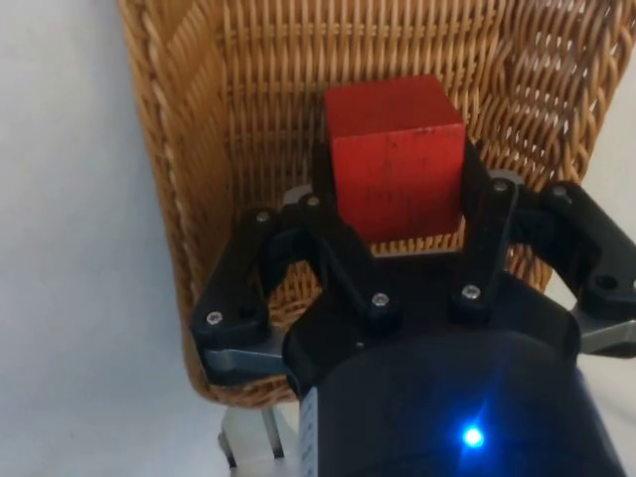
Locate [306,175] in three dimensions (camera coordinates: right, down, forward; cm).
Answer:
(-0.7, -3.7, 30.6)

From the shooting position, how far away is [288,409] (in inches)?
17.78

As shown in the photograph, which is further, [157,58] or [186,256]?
[186,256]

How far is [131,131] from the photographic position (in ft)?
0.962

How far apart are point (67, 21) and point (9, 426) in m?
0.297

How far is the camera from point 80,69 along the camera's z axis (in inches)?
10.66

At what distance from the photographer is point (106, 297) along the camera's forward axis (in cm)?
35.9

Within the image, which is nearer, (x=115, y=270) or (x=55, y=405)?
(x=115, y=270)

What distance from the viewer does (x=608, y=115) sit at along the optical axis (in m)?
0.322

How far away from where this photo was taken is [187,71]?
23.0cm

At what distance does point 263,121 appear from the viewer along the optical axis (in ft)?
0.937

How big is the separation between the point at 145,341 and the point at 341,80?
212 mm

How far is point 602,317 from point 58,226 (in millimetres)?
273

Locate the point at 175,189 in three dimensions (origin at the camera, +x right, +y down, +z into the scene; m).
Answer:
(-0.058, -0.024, 0.242)

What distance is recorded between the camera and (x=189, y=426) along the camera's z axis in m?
0.452

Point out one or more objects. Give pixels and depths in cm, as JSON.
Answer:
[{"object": "red cube", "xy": [395, 155], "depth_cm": 20.0}]

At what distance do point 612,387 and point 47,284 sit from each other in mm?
428

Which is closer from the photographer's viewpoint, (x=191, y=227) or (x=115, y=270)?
(x=191, y=227)
